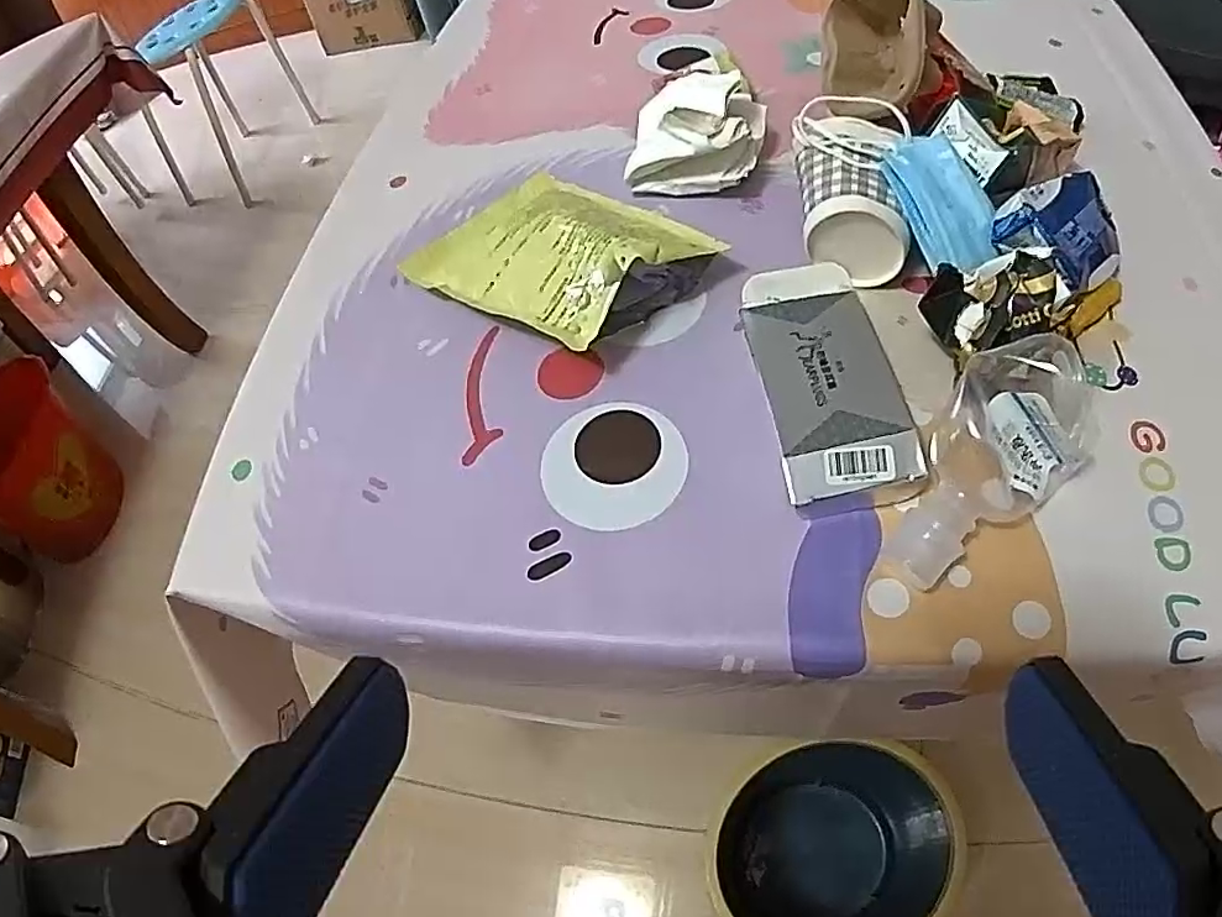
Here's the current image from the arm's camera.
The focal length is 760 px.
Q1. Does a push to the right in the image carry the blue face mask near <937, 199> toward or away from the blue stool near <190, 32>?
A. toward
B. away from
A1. B. away from

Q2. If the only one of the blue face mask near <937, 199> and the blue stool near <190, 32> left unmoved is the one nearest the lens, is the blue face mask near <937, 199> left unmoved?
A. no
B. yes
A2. B. yes

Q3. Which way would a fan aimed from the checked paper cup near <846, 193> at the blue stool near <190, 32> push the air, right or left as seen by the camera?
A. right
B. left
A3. B. left

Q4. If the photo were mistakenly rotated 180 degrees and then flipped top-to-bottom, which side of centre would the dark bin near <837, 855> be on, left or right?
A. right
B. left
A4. B. left

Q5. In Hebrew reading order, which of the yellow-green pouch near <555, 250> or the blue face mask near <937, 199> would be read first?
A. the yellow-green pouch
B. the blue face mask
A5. B. the blue face mask

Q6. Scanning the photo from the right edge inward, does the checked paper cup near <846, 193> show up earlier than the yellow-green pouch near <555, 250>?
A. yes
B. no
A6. A. yes

